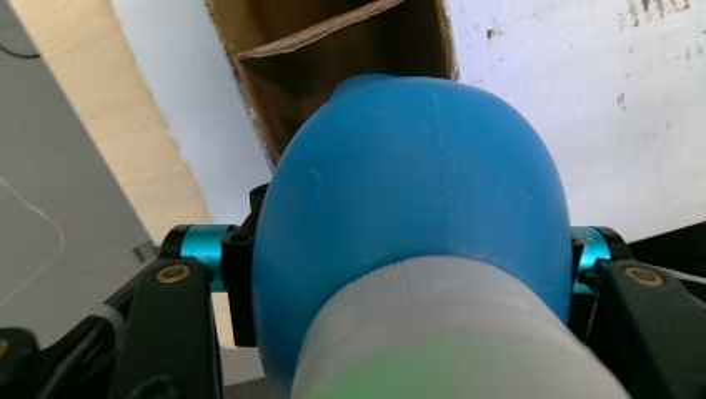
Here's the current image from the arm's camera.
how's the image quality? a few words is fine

decently lit but a bit soft

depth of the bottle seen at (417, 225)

about 76 mm

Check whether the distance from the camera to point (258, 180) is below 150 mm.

no

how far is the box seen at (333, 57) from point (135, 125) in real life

about 198 mm

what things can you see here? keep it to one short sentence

a blue bottle with a whitish and green top held between black gripper jaws, with a brown cardboard box and a white surface behind it.

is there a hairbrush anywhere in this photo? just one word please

no

